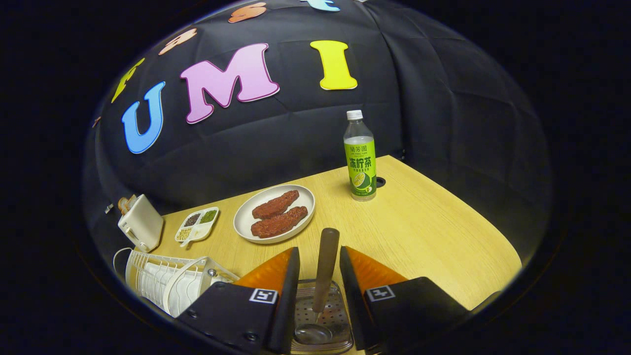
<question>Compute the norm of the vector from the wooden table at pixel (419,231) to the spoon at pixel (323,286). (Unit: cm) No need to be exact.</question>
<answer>I'd say 20 centimeters.</answer>
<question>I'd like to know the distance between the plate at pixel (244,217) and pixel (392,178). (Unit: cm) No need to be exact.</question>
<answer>Roughly 38 centimeters.</answer>
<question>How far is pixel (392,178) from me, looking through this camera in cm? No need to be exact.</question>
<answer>About 38 centimeters.</answer>
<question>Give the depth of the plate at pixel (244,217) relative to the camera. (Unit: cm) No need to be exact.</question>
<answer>That's 36 centimeters.</answer>
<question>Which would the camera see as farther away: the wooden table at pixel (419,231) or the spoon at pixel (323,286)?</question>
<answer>I'd go with the wooden table.</answer>
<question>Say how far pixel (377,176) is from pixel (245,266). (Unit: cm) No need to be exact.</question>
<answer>39 centimeters or so.</answer>
